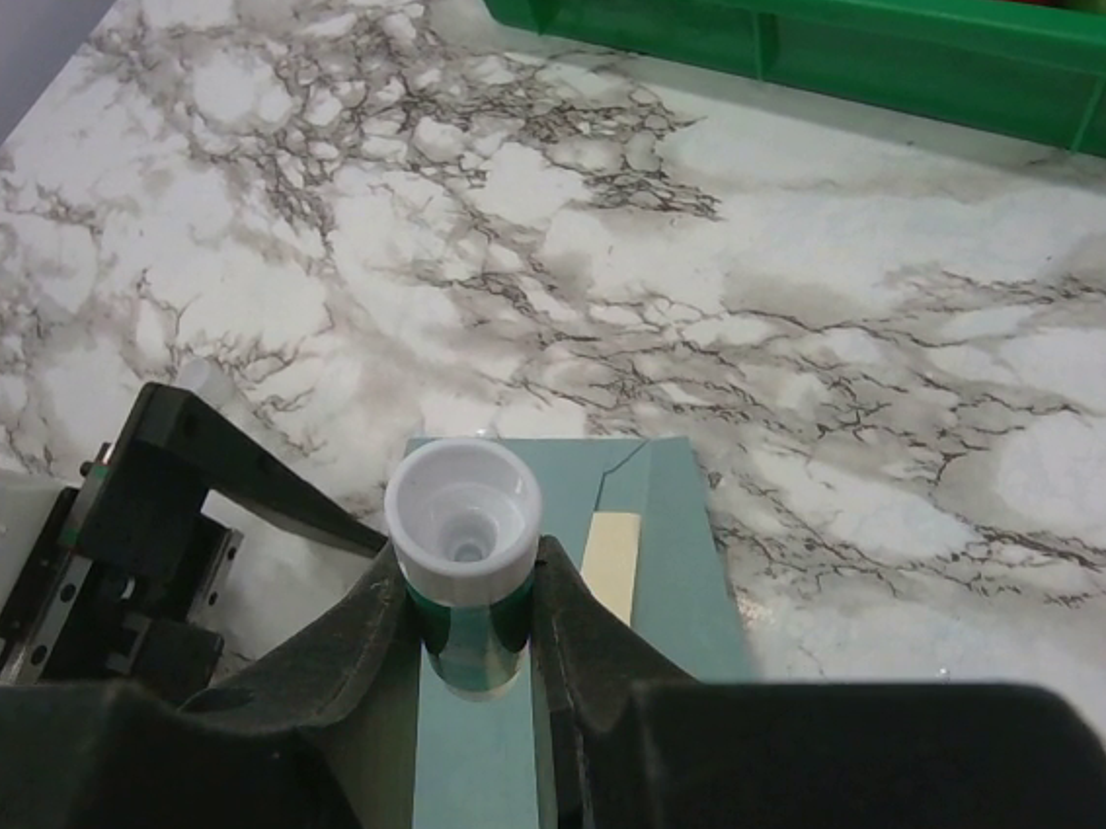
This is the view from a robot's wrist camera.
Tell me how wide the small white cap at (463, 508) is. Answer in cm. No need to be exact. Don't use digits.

two centimetres

